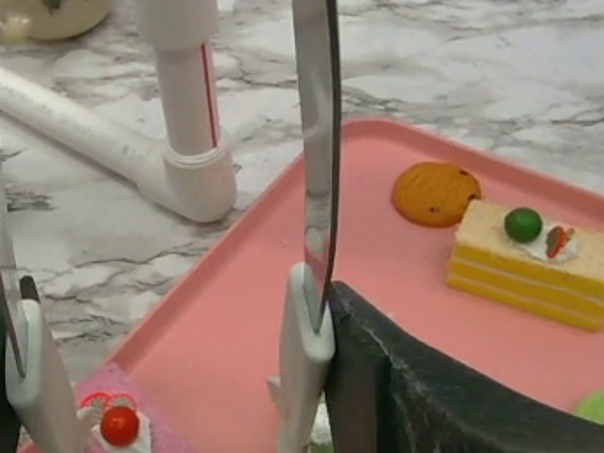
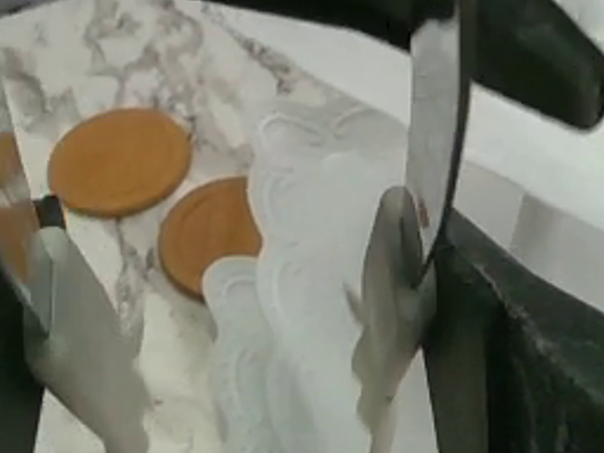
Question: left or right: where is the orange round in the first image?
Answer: right

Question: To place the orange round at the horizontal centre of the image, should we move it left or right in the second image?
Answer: right

